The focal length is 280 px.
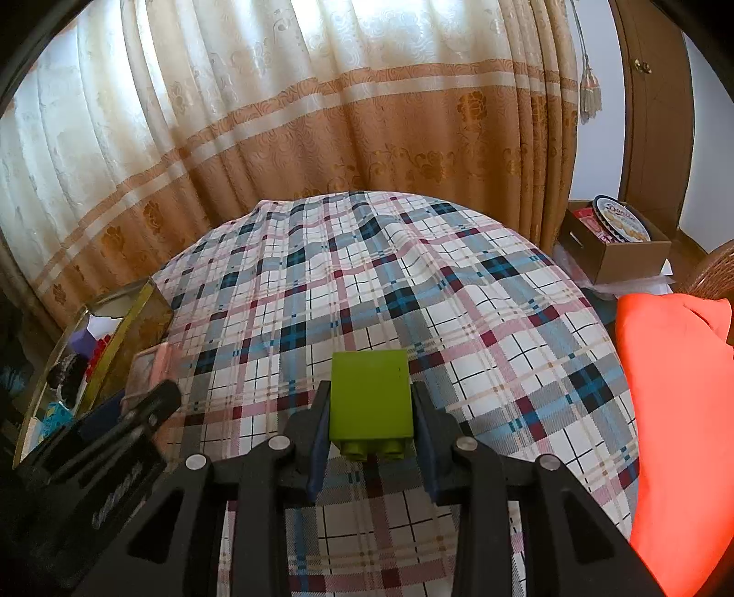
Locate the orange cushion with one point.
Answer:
(679, 413)

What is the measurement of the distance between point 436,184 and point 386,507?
26.00 inches

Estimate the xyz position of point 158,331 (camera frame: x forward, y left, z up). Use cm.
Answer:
(23.6, 22.3, -1.6)

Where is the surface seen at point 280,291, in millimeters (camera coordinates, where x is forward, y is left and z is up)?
(243, 80, 22)

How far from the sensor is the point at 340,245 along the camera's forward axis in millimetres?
270

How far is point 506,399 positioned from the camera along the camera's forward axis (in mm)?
126

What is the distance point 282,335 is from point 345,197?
0.722ft

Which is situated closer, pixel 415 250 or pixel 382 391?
pixel 382 391

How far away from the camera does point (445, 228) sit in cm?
24.0

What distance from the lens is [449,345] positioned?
0.525 feet

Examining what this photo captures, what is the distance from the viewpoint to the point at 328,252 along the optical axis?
265 mm

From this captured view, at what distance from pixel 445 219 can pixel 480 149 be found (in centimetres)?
49.5

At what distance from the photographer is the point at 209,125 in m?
0.387

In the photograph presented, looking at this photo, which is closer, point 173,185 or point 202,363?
point 202,363

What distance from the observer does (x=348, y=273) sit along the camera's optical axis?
0.234 metres

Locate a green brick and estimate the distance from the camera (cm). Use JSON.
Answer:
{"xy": [370, 395], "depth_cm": 10.6}

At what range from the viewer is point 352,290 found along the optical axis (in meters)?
0.219

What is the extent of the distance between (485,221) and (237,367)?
0.247m

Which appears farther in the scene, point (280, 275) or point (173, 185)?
point (173, 185)
